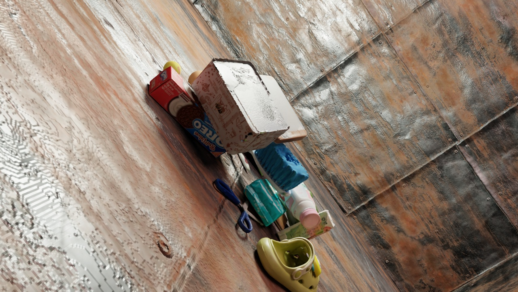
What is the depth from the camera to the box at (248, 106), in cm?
79.2
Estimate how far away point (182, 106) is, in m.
0.724
